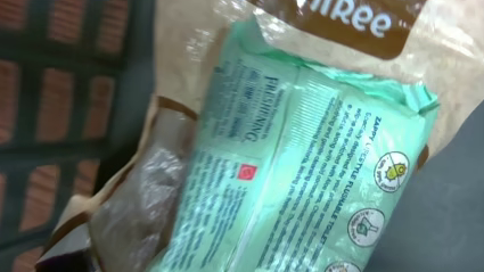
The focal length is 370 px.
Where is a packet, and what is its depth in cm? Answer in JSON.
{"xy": [314, 129], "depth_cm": 10.9}
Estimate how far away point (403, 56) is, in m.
0.134
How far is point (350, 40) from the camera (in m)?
0.133
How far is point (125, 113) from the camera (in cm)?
16.6
